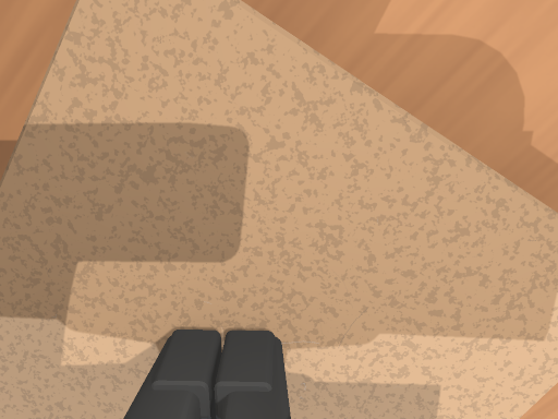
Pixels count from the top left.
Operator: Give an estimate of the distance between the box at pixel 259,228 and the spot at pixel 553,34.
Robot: 0.068 metres.
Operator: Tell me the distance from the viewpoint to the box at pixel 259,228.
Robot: 0.083 metres.
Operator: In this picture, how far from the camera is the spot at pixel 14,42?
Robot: 0.095 metres.
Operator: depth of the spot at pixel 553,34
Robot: 0.088 metres.
